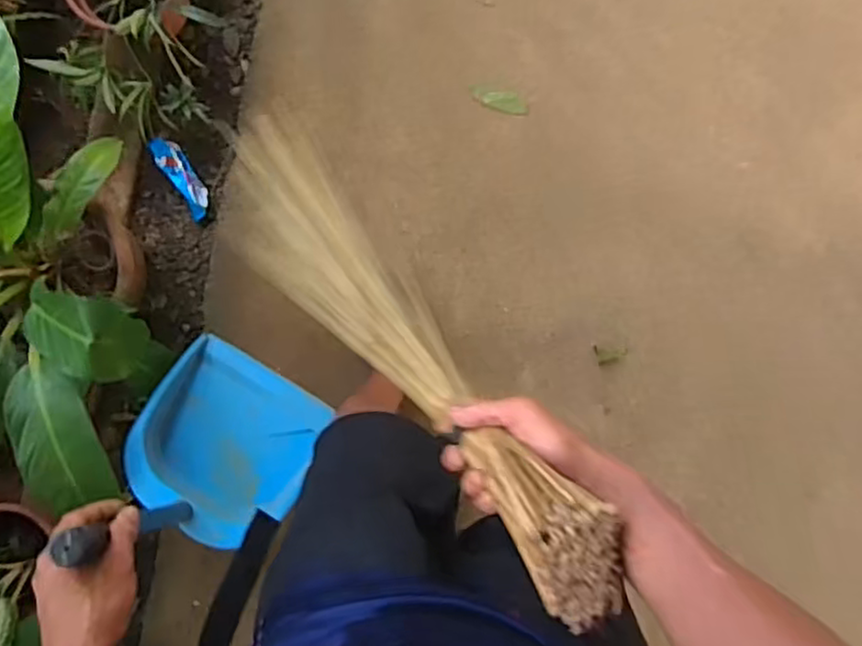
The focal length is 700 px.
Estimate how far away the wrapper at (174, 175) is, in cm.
139.2
